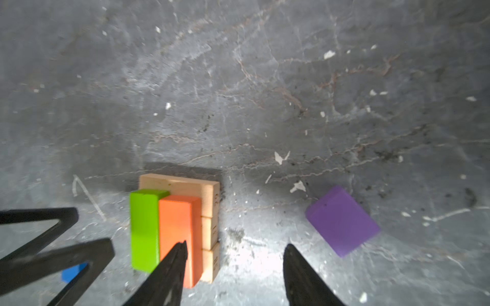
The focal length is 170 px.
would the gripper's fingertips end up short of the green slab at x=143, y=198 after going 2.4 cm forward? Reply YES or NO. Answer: YES
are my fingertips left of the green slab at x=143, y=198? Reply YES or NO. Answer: NO
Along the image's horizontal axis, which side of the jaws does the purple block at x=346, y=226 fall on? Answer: right
